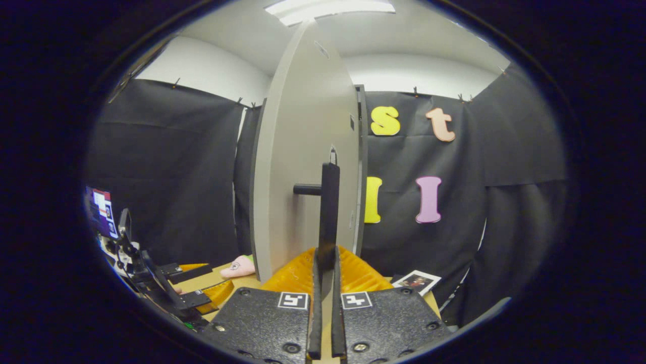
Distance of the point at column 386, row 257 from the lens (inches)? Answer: 32.9 inches
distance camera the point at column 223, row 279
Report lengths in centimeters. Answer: 53.6 centimeters
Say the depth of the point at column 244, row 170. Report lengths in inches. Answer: 38.6 inches
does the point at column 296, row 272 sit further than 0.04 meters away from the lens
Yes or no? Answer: yes
